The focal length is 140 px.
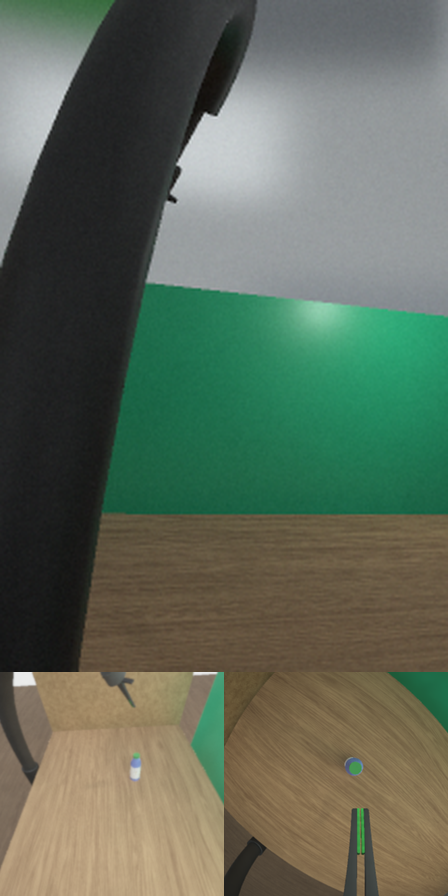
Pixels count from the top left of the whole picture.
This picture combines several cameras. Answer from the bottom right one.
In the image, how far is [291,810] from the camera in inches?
20.60

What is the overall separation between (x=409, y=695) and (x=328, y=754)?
384 mm

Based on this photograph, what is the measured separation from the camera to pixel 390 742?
0.455 m

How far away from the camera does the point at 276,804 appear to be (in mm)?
522

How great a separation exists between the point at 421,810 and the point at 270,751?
2.069 feet

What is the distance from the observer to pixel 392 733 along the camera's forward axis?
0.448 m

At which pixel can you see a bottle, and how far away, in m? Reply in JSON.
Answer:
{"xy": [353, 766], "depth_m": 0.330}

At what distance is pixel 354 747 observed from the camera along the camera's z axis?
46.6 cm

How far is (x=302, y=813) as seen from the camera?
1.715 feet

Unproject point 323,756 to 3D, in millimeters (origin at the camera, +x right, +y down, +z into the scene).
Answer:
(-44, -94, 477)

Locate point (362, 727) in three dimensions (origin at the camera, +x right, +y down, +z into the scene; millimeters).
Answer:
(87, -191, 451)

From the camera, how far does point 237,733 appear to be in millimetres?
475

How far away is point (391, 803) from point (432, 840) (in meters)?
0.318

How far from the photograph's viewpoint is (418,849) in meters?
0.537

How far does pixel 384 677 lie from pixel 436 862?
0.925m
